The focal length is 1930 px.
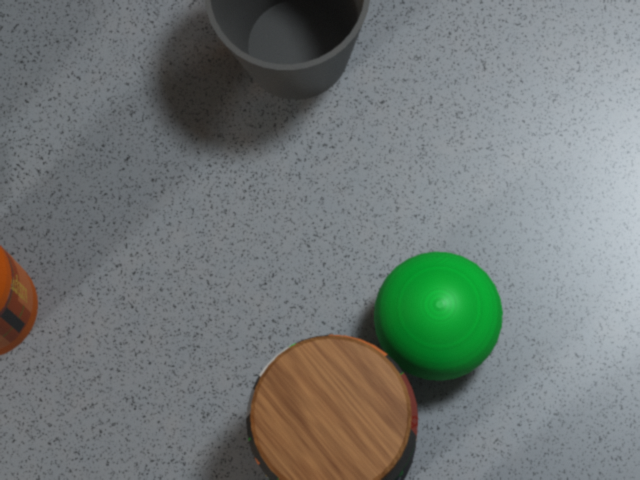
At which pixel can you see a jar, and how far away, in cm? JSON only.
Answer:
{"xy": [332, 413], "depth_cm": 92.3}

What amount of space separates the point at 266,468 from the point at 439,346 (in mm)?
109

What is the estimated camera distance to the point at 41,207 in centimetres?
105.6

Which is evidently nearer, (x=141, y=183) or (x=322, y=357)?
(x=322, y=357)

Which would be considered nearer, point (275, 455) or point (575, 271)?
point (275, 455)

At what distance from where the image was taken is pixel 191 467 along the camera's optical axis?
1.023 metres

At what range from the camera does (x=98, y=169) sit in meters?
1.059

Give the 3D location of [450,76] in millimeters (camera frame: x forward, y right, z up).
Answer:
(1063, 72, 90)

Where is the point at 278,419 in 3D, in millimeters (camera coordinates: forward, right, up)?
(923, -20, -86)

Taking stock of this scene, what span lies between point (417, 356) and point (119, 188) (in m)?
0.198

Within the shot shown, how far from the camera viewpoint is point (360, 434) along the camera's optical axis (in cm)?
92.0

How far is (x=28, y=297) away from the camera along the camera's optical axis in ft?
3.336

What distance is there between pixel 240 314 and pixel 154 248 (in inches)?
2.35

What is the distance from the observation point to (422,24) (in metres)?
1.070

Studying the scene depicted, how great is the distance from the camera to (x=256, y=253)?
104.6 cm

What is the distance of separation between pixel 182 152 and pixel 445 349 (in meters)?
0.193

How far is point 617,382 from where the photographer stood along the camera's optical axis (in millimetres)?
1024
